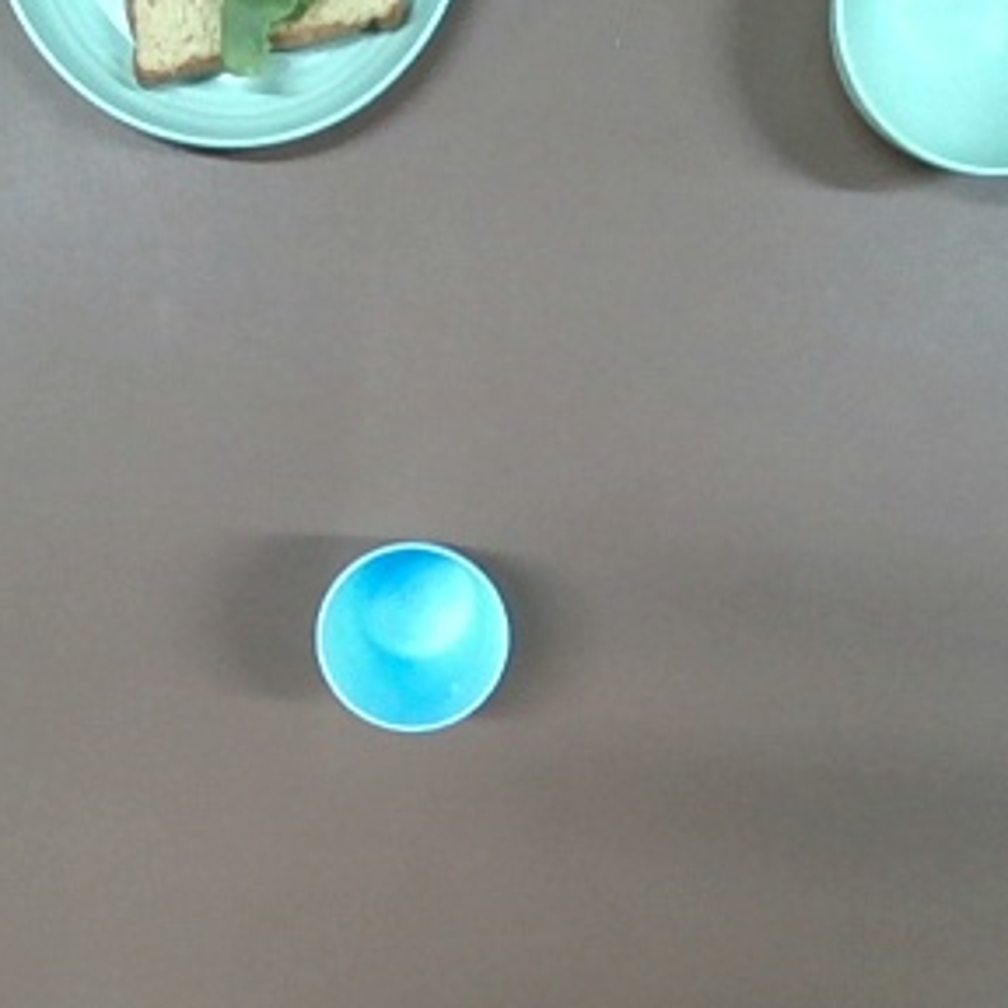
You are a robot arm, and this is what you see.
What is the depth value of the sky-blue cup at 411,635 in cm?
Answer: approx. 62.2 centimetres
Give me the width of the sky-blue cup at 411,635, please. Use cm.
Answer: approx. 8.4 centimetres
